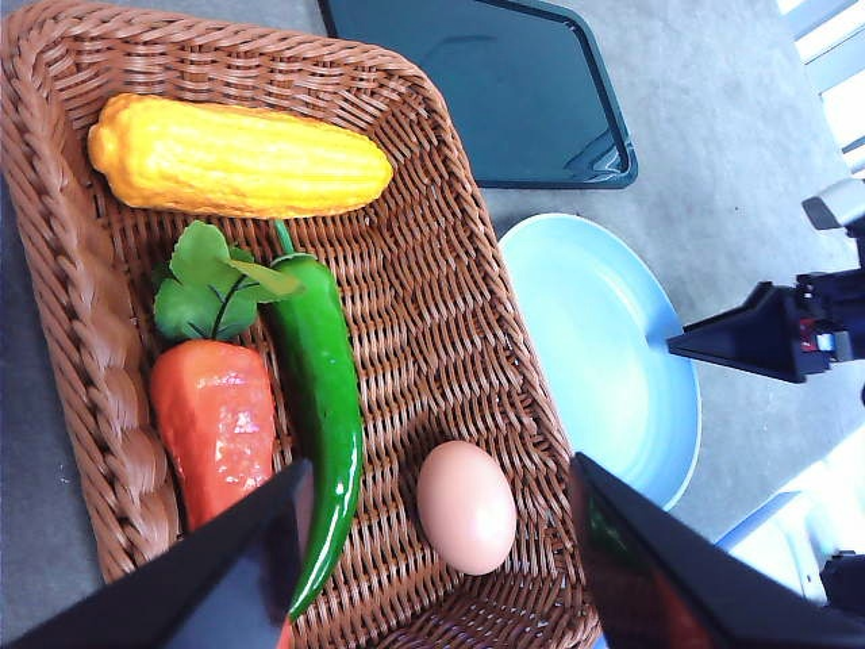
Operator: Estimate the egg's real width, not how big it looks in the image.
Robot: approximately 1.8 in
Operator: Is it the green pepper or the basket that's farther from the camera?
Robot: the basket
